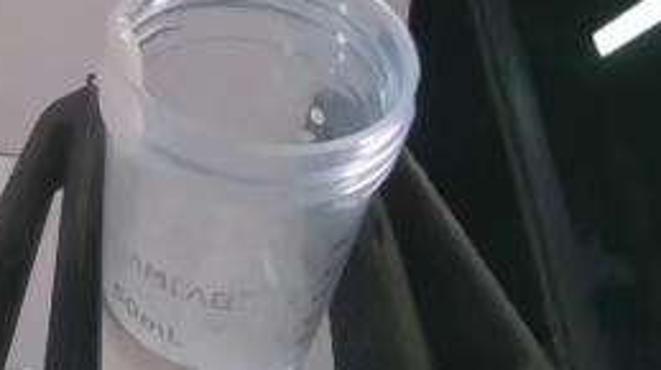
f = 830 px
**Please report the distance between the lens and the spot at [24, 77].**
108.1 cm

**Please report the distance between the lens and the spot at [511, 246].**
314.7 cm

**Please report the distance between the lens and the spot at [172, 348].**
10.9 cm

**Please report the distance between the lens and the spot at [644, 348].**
307.9 cm

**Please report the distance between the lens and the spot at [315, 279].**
10.7 cm

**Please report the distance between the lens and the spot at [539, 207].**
311.9 cm

